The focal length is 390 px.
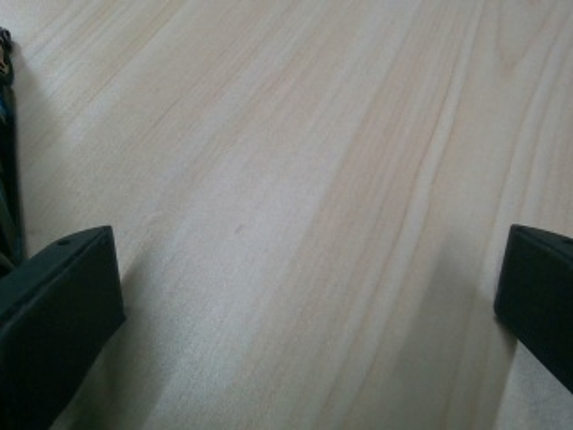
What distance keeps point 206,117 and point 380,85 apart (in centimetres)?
5.9

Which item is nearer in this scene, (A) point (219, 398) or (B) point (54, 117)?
(A) point (219, 398)

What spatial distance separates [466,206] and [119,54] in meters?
0.125

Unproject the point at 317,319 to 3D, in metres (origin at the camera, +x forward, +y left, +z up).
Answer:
(0.096, -0.008, -0.026)

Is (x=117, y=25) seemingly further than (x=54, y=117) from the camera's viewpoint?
Yes

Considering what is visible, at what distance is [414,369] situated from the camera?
0.302 feet

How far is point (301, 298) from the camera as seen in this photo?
9.8cm

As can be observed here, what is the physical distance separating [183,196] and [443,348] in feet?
0.257

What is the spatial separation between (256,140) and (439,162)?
0.056 m

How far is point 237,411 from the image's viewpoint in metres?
0.086

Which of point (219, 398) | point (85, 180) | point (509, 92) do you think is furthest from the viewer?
point (509, 92)

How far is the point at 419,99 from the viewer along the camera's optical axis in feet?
0.429

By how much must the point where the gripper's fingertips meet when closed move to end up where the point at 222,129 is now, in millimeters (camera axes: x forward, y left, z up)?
(8, 25, 33)

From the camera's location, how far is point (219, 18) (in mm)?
145

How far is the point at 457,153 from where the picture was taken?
0.121 meters

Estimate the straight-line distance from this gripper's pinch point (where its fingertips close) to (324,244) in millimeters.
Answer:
9

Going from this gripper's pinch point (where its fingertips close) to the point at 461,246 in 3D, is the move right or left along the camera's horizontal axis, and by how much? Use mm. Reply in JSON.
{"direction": "right", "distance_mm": 42}

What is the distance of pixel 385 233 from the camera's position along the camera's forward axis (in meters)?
0.108

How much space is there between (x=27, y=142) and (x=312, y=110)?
90 mm

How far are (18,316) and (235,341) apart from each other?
0.049m

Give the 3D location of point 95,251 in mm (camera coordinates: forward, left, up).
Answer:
(73, 37, -7)

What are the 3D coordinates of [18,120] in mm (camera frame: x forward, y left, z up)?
(119, 86, 30)

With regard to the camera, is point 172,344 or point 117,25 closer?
point 172,344

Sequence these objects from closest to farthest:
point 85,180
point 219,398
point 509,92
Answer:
point 219,398
point 85,180
point 509,92

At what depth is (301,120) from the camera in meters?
0.124

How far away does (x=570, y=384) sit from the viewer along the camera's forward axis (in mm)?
74

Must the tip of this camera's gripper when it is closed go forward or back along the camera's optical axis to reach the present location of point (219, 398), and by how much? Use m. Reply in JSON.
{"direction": "back", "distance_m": 0.026}
